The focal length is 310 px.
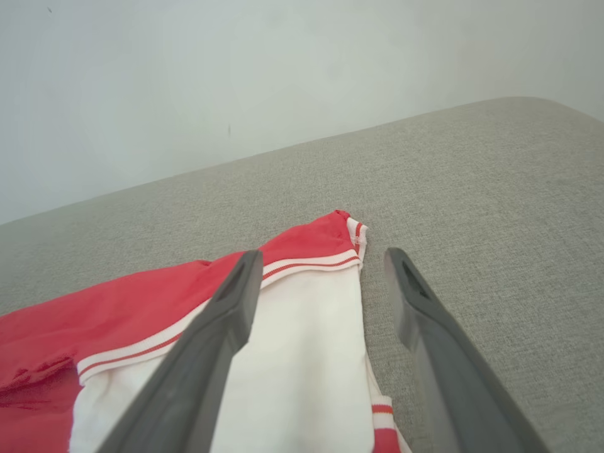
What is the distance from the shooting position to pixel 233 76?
54.3 centimetres

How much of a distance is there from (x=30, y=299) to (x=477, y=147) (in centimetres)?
43.8

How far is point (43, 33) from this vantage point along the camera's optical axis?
51.8 centimetres

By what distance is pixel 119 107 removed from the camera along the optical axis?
577mm

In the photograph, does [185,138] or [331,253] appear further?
[185,138]

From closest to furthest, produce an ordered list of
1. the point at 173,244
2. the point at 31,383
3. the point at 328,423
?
1. the point at 328,423
2. the point at 31,383
3. the point at 173,244

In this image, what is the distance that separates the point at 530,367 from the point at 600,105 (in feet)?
2.206

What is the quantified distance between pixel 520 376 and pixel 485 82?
556mm

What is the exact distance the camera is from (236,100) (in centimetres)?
56.4

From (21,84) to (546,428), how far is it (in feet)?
2.617

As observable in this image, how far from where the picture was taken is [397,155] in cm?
32.0

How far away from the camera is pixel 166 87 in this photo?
1.826ft

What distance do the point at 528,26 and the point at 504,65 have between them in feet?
0.203

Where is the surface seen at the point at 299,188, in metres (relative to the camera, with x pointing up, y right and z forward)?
(0.038, -0.001, 0.312)

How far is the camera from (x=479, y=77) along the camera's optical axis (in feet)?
1.711

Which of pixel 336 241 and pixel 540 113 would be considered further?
pixel 540 113

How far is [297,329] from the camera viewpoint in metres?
0.176

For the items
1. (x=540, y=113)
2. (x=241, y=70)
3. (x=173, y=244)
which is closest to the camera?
(x=173, y=244)

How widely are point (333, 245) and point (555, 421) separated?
0.481ft

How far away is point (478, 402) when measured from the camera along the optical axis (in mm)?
55

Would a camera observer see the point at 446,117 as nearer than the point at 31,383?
No

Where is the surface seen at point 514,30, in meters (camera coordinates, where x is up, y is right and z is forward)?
(0.322, 0.347, 0.480)

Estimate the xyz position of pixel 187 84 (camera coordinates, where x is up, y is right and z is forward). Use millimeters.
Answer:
(238, -189, 553)
